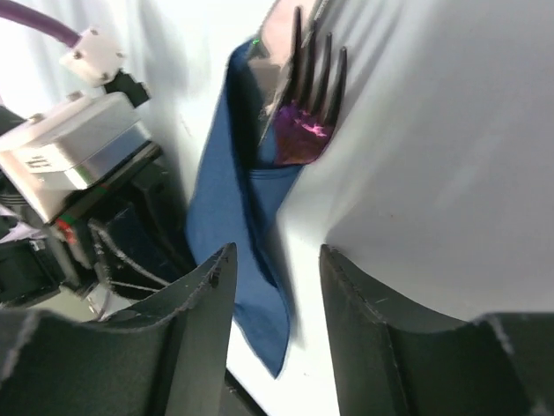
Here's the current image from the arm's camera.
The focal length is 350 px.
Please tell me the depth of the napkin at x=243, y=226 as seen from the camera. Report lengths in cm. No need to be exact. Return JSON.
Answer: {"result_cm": 17}
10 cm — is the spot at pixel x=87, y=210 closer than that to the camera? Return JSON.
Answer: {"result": false}
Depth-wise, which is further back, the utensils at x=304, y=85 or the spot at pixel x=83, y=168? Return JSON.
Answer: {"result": "spot at pixel x=83, y=168"}
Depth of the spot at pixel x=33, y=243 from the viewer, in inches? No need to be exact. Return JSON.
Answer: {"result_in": 18}
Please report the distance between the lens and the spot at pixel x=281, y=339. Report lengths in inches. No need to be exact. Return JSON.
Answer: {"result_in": 8}
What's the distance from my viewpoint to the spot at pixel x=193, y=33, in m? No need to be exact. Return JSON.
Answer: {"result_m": 0.15}
